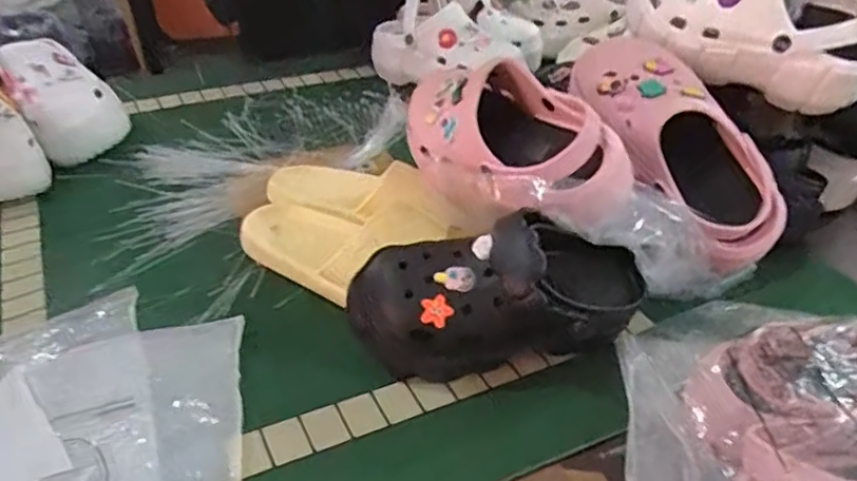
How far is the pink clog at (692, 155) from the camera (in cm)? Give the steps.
Endpoints: (594, 45), (770, 250)
Physical size ≈ 25.8 cm
Size in pixels = sqrt((770 - 594)^2 + (250 - 45)^2) = 270 px
Focal length ≈ 630 px
Distance from the camera = focal length * physical size / size in pixels = 630 * 25.8 / 270 = 60.2 cm
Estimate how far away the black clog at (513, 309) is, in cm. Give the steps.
Endpoints: (350, 327), (635, 263)
Physical size ≈ 24.2 cm
Size in pixels = sqrt((635 - 350)^2 + (327 - 263)^2) = 292 px
Distance from the camera = focal length * physical size / size in pixels = 630 * 24.2 / 292 = 52.2 cm
